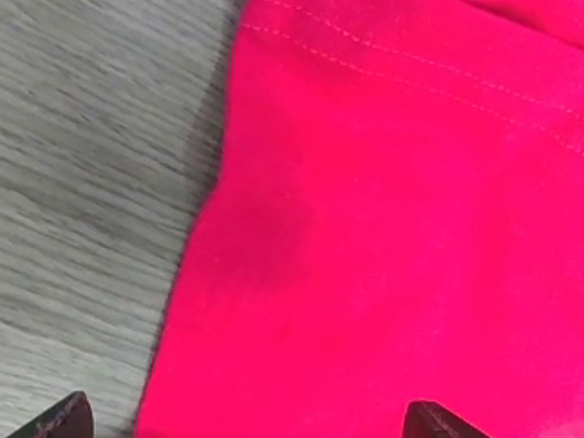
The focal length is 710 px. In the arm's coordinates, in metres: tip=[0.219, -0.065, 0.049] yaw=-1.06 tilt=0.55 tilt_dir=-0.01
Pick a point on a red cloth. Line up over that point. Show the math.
Red cloth: pixel (530, 194)
Going straight down, the gripper lands at: (212, 343)
Offset right in the image ≈ 0.084 m
Offset up in the image ≈ 0.035 m
Image right, in the arm's axes = (cos(yaw), sin(yaw)) = (cos(-1.06), sin(-1.06)) = (0.489, -0.872)
Image up, in the arm's axes = (-sin(yaw), cos(yaw)) = (0.872, 0.489)
Move = offset right × image right + offset up × image up = 0.084 × (0.489, -0.872) + 0.035 × (0.872, 0.489) = (0.072, -0.056) m
Target = tip + move = (0.219, -0.065) + (0.072, -0.056) = (0.291, -0.121) m
Length of the move = √(0.072² + (-0.056)²) = 0.091 m
Lined up already (within 0.02 m)? 0.091 ≥ 0.02, so no
